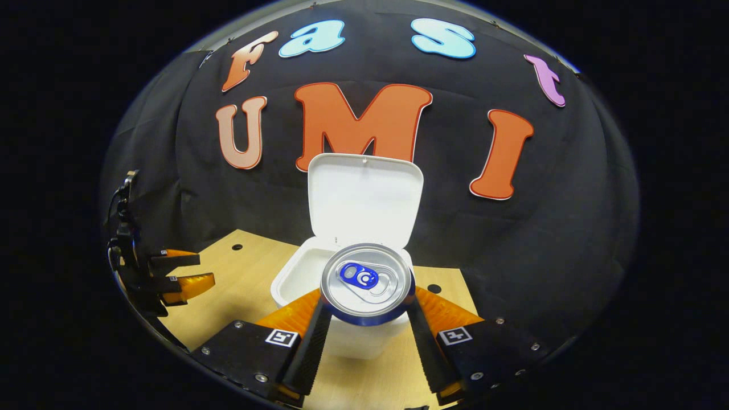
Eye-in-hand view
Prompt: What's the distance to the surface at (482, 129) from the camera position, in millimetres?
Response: Roughly 352 mm.

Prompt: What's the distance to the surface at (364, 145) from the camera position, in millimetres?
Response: Roughly 419 mm.

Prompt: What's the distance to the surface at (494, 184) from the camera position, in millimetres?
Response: Roughly 411 mm.

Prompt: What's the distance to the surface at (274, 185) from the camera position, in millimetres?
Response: Roughly 536 mm.

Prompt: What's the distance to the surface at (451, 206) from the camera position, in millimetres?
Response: Roughly 481 mm.

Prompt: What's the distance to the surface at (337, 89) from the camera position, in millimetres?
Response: Roughly 352 mm.

